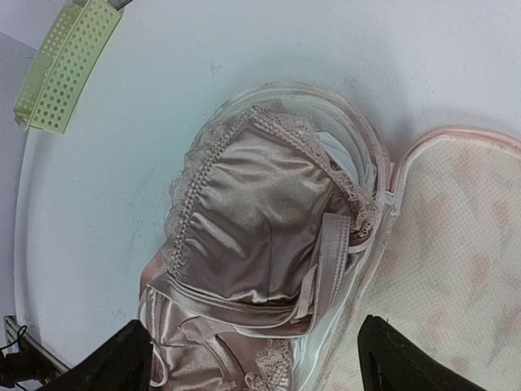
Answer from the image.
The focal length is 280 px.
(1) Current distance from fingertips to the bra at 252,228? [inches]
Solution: I'd put it at 4.4 inches.
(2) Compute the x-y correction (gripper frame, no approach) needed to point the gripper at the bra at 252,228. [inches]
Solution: Move 0.1 inches to the left and 0.9 inches down.
